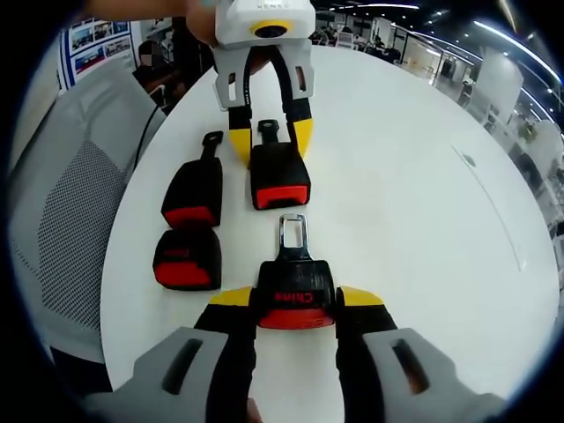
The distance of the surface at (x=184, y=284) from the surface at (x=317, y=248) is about 10.8 centimetres.
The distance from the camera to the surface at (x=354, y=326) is 6.8 centimetres.
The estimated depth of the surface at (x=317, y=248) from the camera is 15.2 centimetres.
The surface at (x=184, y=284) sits 11.2 centimetres from the camera.
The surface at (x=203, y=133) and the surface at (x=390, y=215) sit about 28.2 centimetres from each other.
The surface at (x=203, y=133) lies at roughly 25.4 centimetres from the camera.
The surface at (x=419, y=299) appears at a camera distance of 12.3 centimetres.
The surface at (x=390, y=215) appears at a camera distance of 17.3 centimetres.
